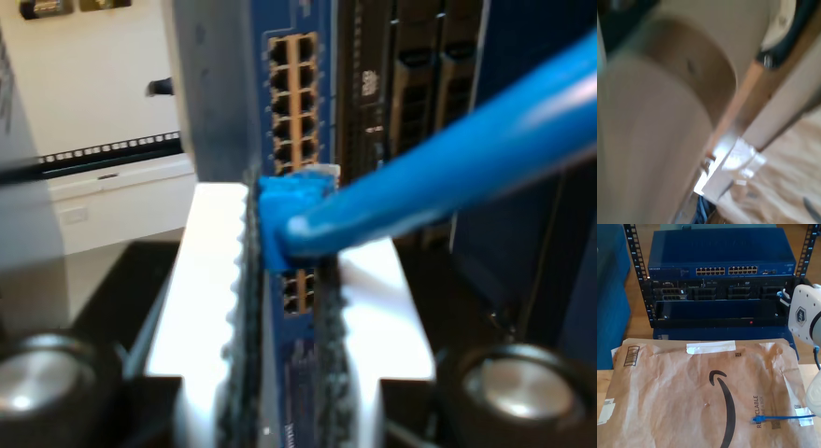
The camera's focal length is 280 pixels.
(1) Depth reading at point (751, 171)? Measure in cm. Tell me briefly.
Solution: Estimated at 44.5 cm.
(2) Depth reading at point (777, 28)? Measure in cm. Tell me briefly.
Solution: Estimated at 28.3 cm.
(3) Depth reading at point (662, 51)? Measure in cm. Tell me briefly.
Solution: Estimated at 18.1 cm.
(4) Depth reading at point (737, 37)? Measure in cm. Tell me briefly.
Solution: Estimated at 21.1 cm.
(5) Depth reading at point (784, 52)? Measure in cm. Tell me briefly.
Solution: Estimated at 32.1 cm.
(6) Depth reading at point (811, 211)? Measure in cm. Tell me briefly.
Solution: Estimated at 45.0 cm.
